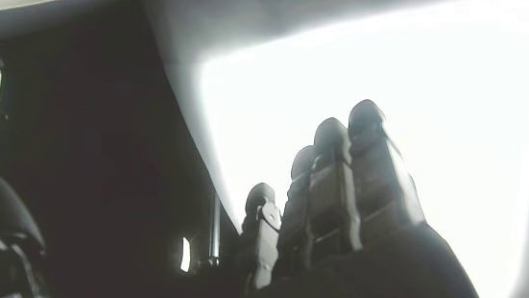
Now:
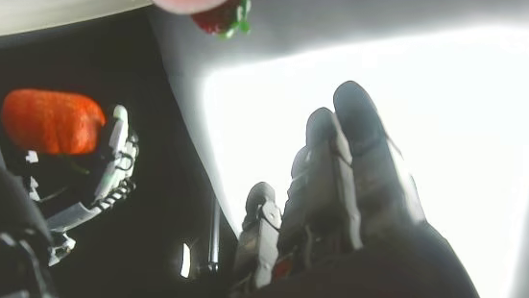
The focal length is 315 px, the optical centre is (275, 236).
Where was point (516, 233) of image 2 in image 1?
[528, 215]
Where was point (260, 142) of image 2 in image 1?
[258, 130]
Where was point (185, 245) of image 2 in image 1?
[185, 240]
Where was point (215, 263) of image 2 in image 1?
[216, 258]
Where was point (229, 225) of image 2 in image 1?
[230, 220]
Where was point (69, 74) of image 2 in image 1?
[65, 66]
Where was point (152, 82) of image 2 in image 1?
[148, 73]
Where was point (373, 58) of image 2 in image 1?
[374, 34]
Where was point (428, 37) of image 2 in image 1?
[431, 9]
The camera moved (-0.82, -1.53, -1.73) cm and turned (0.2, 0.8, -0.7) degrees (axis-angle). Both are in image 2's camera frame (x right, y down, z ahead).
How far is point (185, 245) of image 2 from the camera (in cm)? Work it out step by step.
Match in image 1: (185, 240)
Lens distortion: small
With the camera's turn undone = (185, 240) rotated by (-0.2, -0.8, 0.7) degrees = (180, 240)
Disparity in x = 180 - 185 = -5 px, too small to triangulate
Depth: about 70.8 cm
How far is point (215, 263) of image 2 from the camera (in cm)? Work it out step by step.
Match in image 1: (216, 258)
Lens distortion: small
With the camera's turn undone = (216, 258) rotated by (-0.2, -0.8, 0.7) degrees = (211, 258)
Disparity in y = 258 - 263 = -5 px, too small to triangulate
Depth: about 76.1 cm
